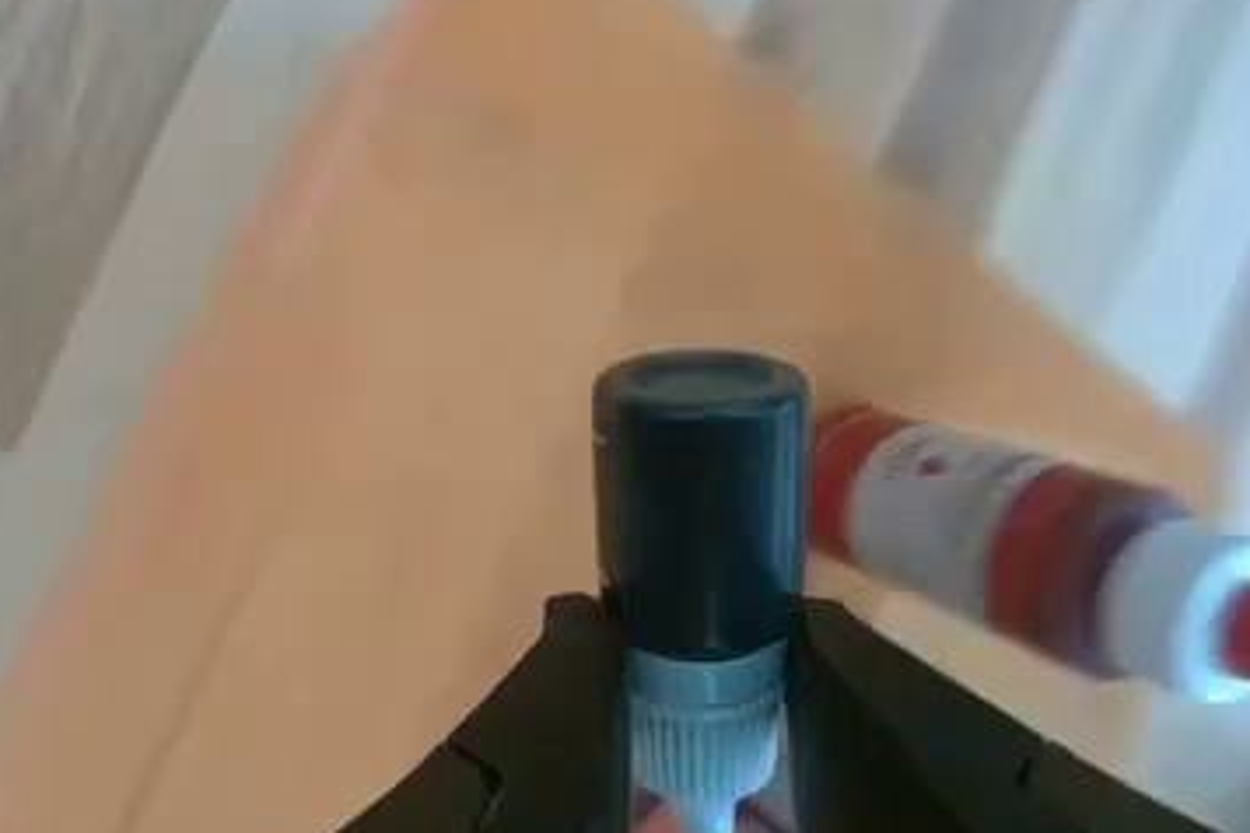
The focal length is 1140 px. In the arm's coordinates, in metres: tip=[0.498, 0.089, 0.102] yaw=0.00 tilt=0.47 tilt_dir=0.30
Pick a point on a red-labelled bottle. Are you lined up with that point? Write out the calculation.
Red-labelled bottle: pixel (1055, 547)
Going straight down, the gripper lands at: (383, 423)
Offset right in the image ≈ 0.094 m
Offset up in the image ≈ -0.016 m
Image right, in the arm's axes = (cos(yaw), sin(yaw)) = (cos(0.00), sin(0.00)) = (1.000, 0.000)
Image up, in the arm's axes = (-sin(yaw), cos(yaw)) = (0.000, 1.000)
Move = offset right × image right + offset up × image up = 0.094 × (1.000, 0.000) + (-0.016) × (0.000, 1.000) = (0.094, -0.016) m
New position = tip + move = (0.498, 0.089) + (0.094, -0.016) = (0.592, 0.073) m
Length of the move = √(0.094² + (-0.016)²) = 0.095 m
Lined up (within 0.02 m)? 0.095 ≥ 0.02, so no
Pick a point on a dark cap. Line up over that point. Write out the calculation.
Dark cap: pixel (698, 407)
Going straight down, the gripper lands at: (383, 423)
Offset right in the image ≈ -0.007 m, ignoring height (the point only appears right of the landing spot because of the viewpoint)
Offset up in the image ≈ 0.025 m
Image right, in the arm's axes = (cos(yaw), sin(yaw)) = (cos(0.00), sin(0.00)) = (1.000, 0.000)
Image up, in the arm's axes = (-sin(yaw), cos(yaw)) = (0.000, 1.000)
Move = offset right × image right + offset up × image up = -0.007 × (1.000, 0.000) + 0.025 × (0.000, 1.000) = (-0.007, 0.025) m
New position = tip + move = (0.498, 0.089) + (-0.007, 0.025) = (0.491, 0.114) m
Length of the move = √((-0.007)² + 0.025²) = 0.026 m
Lined up before the move (within 0.02 m)? 0.026 ≥ 0.02, so no
